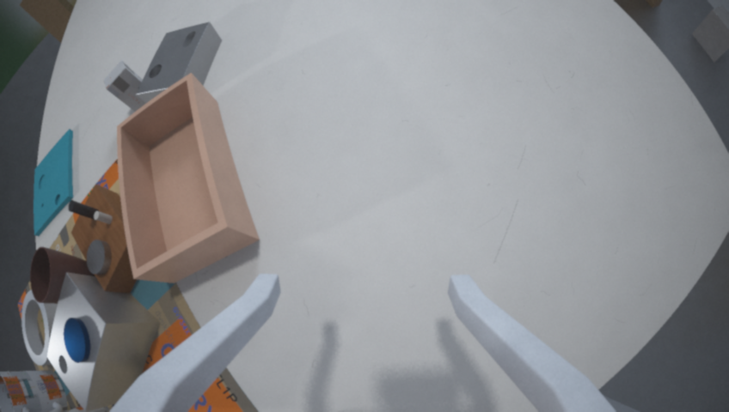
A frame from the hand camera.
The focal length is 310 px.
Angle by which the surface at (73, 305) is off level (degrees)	0 deg
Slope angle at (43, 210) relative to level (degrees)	0 deg
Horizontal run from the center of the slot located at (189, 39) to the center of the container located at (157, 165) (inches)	6.7in
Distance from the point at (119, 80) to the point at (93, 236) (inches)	6.9in
